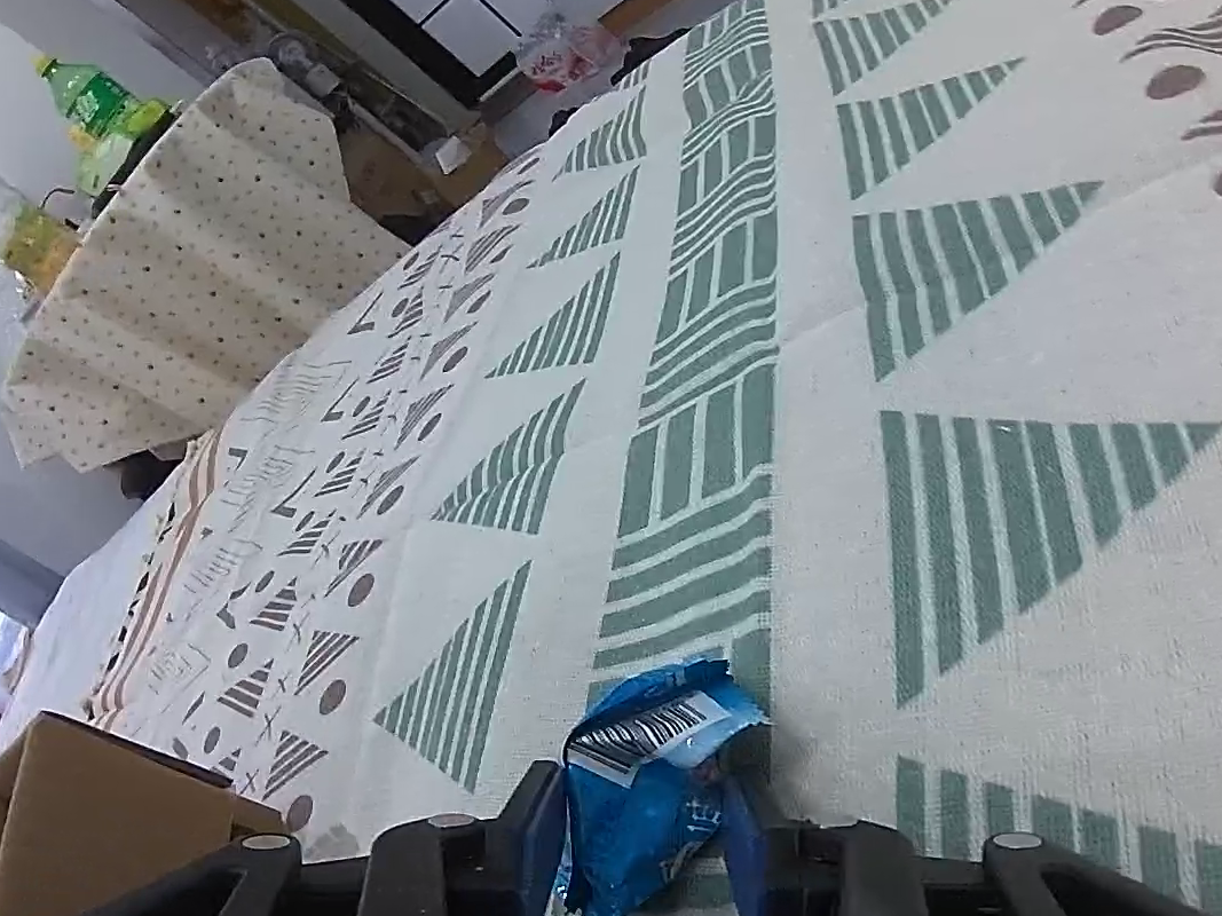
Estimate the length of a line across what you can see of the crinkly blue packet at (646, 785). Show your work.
Physical size ≈ 2.8 cm
Endpoints: (581, 722), (705, 843)
Size in the image = √((705 - 581)² + (843 - 722)²) = 173 px
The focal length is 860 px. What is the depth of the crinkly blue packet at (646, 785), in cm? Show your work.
Depth = focal length × physical size / size in the image = 860 × 2.8 / 173 = 13.9 cm
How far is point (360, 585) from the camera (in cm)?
33.0
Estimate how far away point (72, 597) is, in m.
1.014
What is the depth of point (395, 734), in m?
0.257
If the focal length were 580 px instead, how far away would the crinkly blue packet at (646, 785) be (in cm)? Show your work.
Depth = focal length × physical size / size in the image = 580 × 2.8 / 173 = 9.4 cm
